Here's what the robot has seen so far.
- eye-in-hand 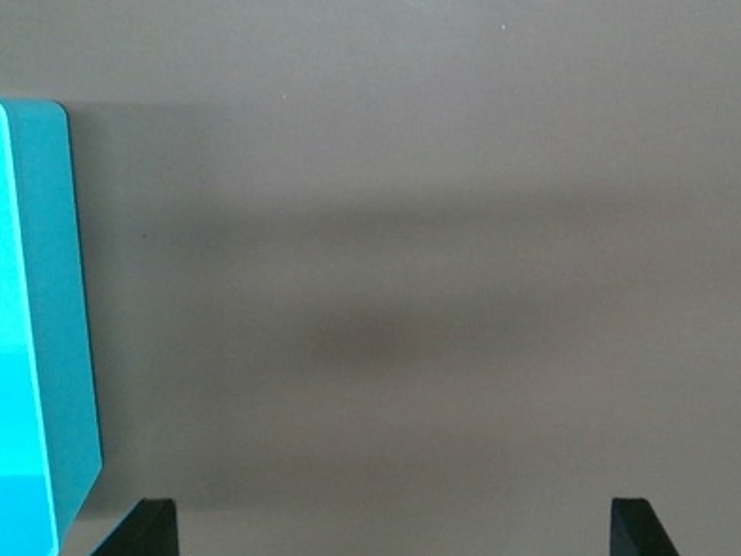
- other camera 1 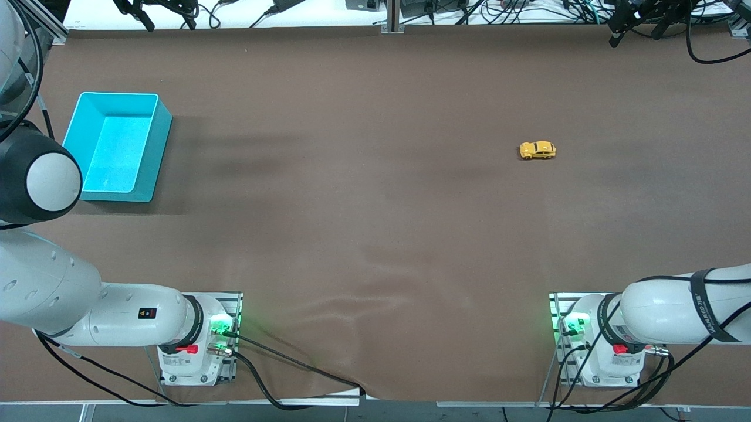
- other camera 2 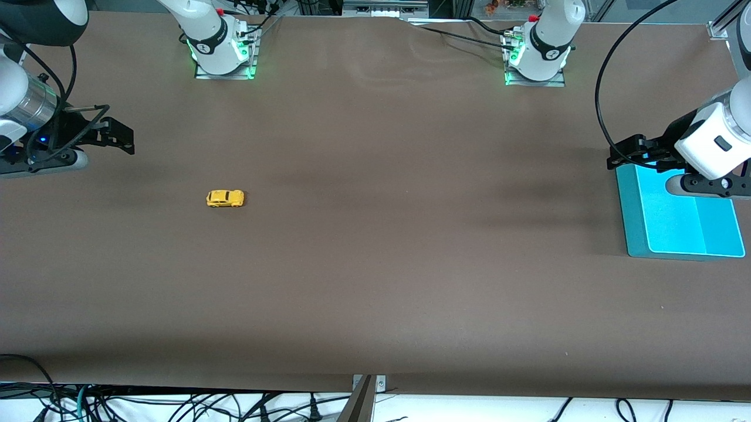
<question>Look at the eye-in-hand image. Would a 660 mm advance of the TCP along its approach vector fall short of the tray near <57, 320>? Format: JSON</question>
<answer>{"result": false}</answer>
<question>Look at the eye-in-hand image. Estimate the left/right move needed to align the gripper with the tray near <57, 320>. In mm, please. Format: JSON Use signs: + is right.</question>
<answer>{"right_mm": -258}</answer>
